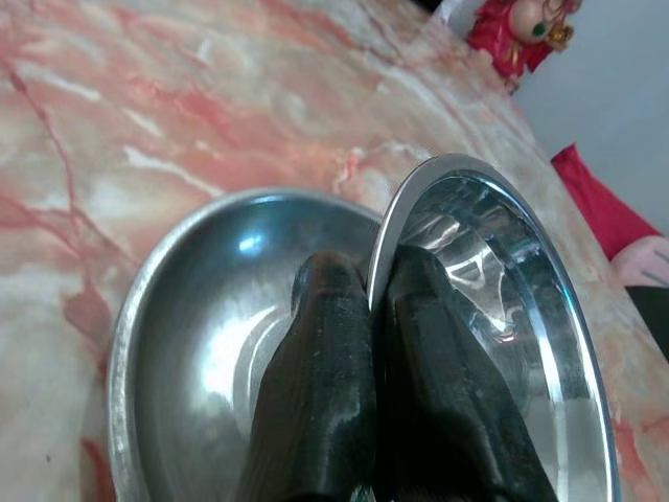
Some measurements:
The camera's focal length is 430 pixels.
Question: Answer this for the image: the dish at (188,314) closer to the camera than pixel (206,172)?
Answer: yes

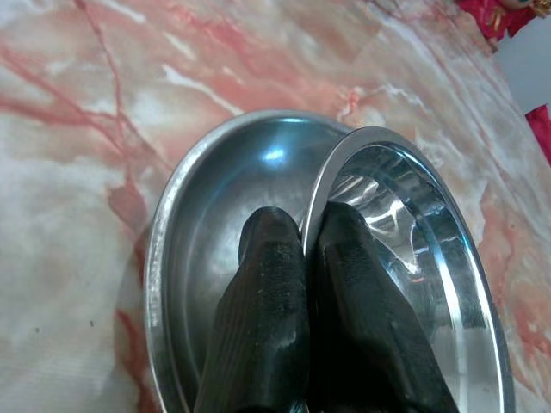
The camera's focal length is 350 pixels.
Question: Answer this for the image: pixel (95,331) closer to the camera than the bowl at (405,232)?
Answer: yes

